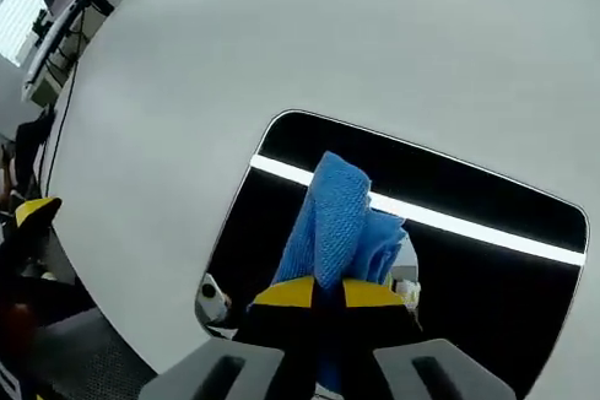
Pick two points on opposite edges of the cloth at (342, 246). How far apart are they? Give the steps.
Actual span ≈ 5.2 cm
Edge pixels: (325, 290), (369, 180)
Span in pixels = √((369 - 325)² + (290 - 180)²) = 118 px
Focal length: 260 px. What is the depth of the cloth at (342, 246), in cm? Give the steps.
Distance from the camera = focal length × actual span / span in pixels = 260 × 5.2 / 118 = 11.5 cm
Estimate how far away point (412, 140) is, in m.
0.156
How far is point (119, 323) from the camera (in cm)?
16.1
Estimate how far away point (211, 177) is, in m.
0.182
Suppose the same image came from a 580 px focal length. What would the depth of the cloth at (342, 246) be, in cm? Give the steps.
Distance from the camera = focal length × actual span / span in pixels = 580 × 5.2 / 118 = 25.6 cm
